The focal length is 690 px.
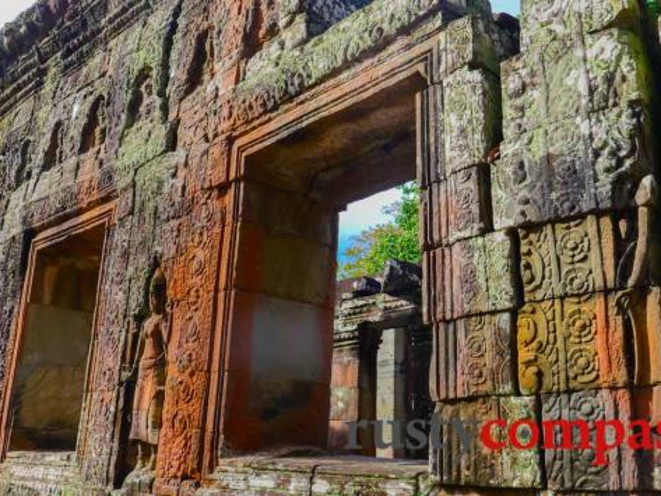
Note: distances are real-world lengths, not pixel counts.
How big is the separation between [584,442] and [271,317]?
8.54 feet

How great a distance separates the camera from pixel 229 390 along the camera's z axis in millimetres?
4459

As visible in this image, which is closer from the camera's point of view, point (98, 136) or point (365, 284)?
point (98, 136)

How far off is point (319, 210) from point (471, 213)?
2.21 m

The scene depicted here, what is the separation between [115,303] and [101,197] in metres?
1.11

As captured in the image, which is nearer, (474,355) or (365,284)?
(474,355)

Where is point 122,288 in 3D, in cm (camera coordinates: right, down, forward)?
(-168, 33, 566)

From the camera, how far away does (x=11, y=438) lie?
644 centimetres

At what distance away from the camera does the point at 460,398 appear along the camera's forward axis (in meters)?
3.10

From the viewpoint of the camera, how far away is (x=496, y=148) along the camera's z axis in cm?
332

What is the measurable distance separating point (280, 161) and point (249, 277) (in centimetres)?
85

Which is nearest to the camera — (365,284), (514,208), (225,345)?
(514,208)

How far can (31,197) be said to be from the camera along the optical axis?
7409 mm

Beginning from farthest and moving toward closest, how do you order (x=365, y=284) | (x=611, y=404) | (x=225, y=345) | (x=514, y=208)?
(x=365, y=284), (x=225, y=345), (x=514, y=208), (x=611, y=404)

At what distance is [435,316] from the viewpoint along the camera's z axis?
331cm

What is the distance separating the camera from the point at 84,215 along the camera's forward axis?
21.3ft

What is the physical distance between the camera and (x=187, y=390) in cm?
463

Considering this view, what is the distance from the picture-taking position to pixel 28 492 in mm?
5763

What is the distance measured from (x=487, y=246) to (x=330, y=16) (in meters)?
2.55

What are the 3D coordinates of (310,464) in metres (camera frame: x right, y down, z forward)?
(-0.11, 1.20, 3.85)

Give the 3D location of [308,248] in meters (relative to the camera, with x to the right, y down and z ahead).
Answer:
(-0.17, 0.00, 5.21)

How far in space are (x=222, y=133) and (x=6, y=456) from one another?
3.68 m

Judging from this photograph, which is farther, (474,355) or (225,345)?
(225,345)
